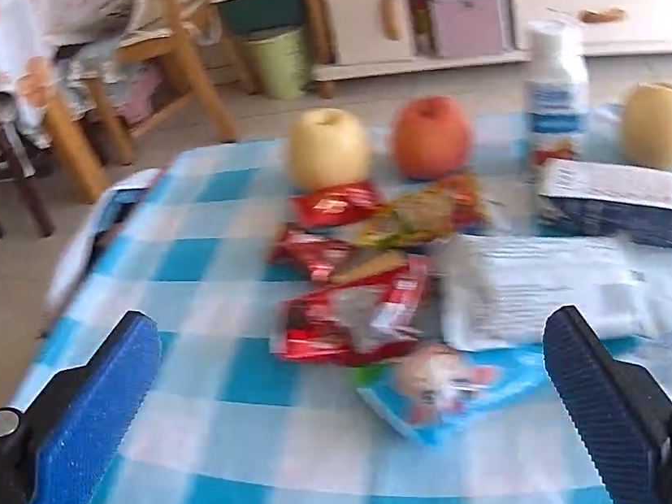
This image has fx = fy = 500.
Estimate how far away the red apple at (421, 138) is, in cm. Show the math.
Actual span ≈ 7.1 cm
Edges: (392, 138), (472, 138)
Span in pixels = 472 − 392 = 80 px
Distance from the camera = focal length × actual span / span in pixels = 500 × 7.1 / 80 = 44.4 cm
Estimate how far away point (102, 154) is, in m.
1.67
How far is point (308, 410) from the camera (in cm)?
29.2
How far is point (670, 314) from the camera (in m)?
0.28
